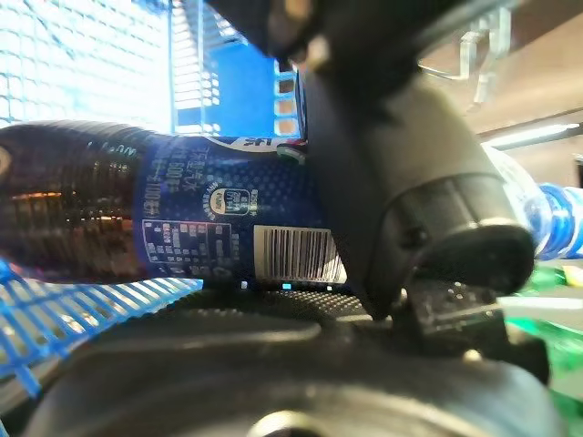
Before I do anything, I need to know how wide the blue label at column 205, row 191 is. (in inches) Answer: 1.9 inches
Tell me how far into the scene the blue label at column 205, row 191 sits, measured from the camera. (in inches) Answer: 2.9 inches
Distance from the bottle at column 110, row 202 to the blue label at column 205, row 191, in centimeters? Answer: 2.6 centimeters
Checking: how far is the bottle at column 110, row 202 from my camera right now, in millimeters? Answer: 74 millimeters
